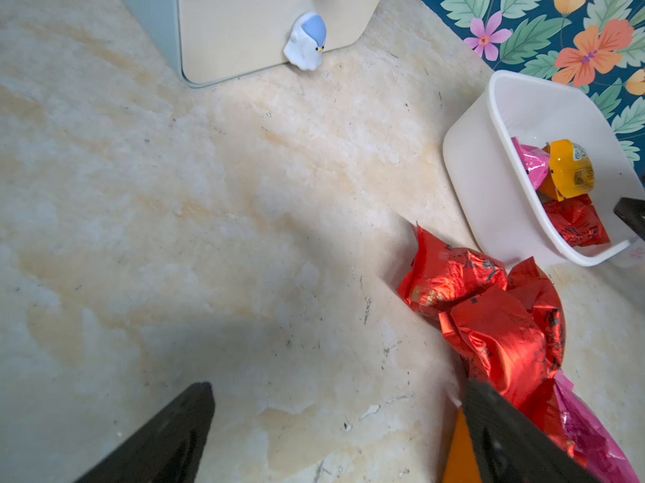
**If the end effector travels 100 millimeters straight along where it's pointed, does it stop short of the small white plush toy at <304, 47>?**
yes

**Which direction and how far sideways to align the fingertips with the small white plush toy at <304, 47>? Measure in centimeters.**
left by 3 centimeters

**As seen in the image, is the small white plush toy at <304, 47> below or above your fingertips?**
above

